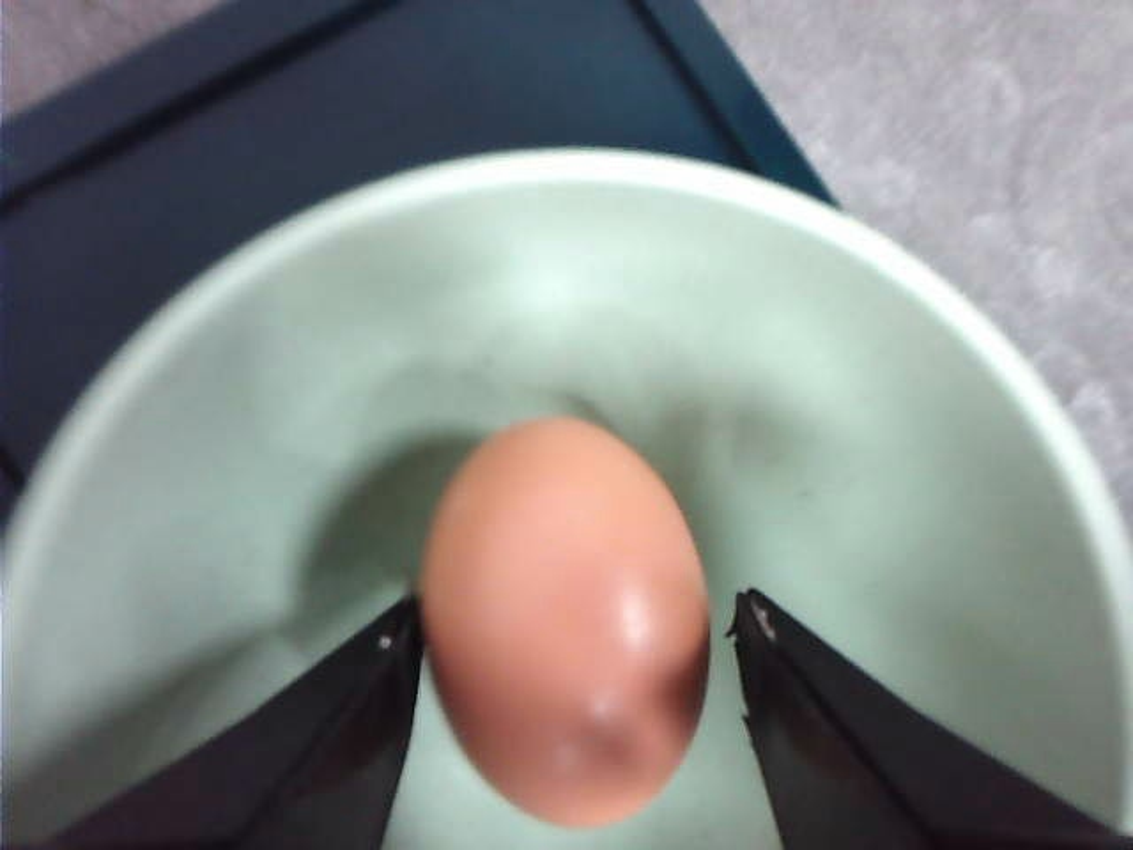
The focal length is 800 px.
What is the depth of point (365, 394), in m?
0.122
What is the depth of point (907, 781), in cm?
7.7
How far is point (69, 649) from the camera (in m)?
0.092
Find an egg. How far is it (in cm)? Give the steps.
Position in the image: (563, 597)
Edges: (426, 643), (706, 601)
Span in pixels = √((706 − 426)² + (643 − 601)²) = 283 px
True span ≈ 3.9 cm
Distance from the camera = focal length × true span / span in pixels = 800 × 3.9 / 283 = 11.0 cm
